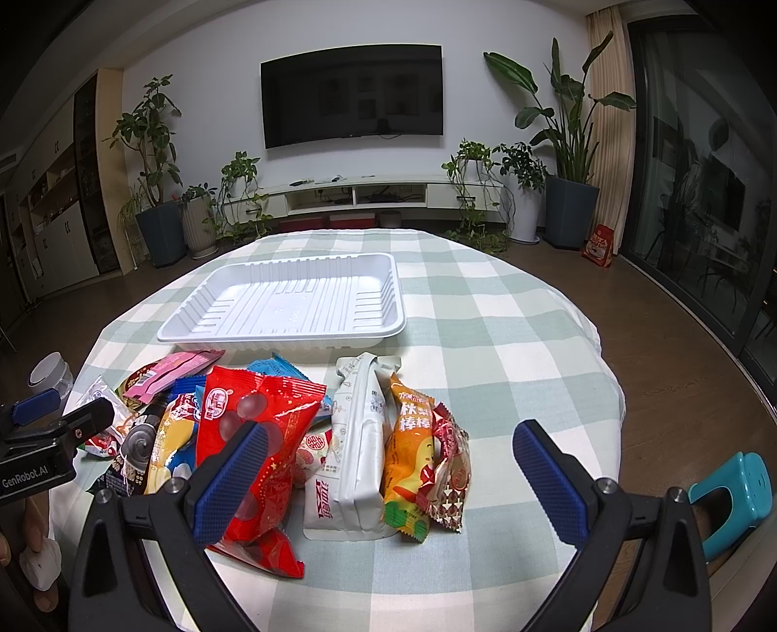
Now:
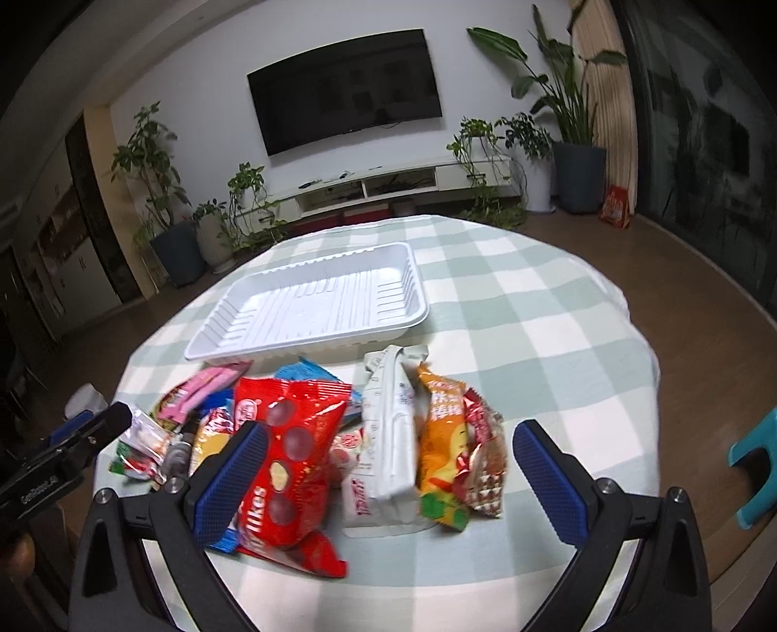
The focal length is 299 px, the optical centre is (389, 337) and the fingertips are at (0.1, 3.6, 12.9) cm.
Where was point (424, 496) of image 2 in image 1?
[387, 504]
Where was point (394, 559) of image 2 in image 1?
[352, 564]
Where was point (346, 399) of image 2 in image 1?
[320, 400]
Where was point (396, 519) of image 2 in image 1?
[356, 525]
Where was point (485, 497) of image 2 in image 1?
[447, 511]
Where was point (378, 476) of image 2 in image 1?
[343, 479]
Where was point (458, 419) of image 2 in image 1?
[425, 432]
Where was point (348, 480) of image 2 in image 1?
[313, 480]
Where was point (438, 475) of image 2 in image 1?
[403, 484]
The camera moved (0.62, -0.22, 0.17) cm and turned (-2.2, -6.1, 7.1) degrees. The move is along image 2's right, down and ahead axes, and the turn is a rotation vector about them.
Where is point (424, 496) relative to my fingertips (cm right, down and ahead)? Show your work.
In image 1: (387, 504)
Lens distortion: too large to triangulate
Depth ~ 13.5 cm
Right of the camera ~ 1.8 cm
Down from the camera ~ 8.0 cm
Offset = (right, down, depth) - fingertips = (1.8, 8.0, 13.5) - (0.1, 3.6, 12.9) = (1.7, 4.4, 0.6) cm
Would closing now pinch that exact spot? no
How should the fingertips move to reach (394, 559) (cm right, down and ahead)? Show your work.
In image 1: (352, 564)
Lens distortion: too large to triangulate
Depth ~ 13.5 cm
Right of the camera ~ 0.3 cm
Down from the camera ~ 12.6 cm
Offset = (right, down, depth) - fingertips = (0.3, 12.6, 13.5) - (0.1, 3.6, 12.9) = (0.2, 9.0, 0.6) cm
Would closing now pinch that exact spot? no
